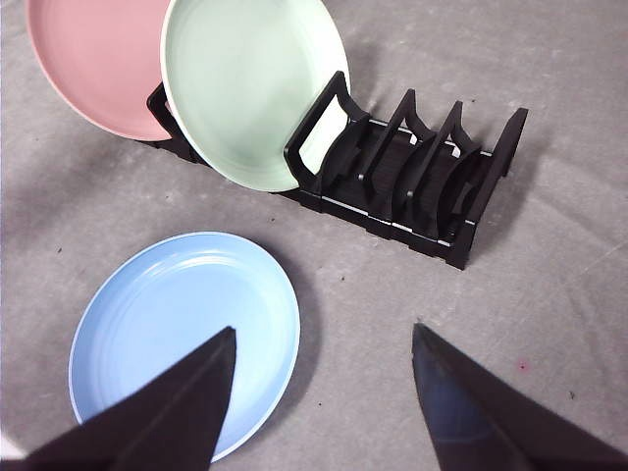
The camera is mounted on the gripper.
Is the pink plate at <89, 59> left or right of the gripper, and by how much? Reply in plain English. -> Best guess: 0.231 metres left.
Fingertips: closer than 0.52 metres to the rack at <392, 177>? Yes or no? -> Yes
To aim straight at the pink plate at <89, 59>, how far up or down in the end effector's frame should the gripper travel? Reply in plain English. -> Roughly 0.074 metres up.
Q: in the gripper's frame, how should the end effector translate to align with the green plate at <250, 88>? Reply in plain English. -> Slide 0.065 metres left and 0.049 metres up.
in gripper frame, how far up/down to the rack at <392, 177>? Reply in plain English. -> The gripper should go 0.028 metres down.
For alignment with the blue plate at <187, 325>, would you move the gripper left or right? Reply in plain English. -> left
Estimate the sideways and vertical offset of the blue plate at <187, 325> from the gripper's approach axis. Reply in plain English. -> You'd move 0.120 metres left and 0.146 metres down.
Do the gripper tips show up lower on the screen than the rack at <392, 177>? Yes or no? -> Yes.
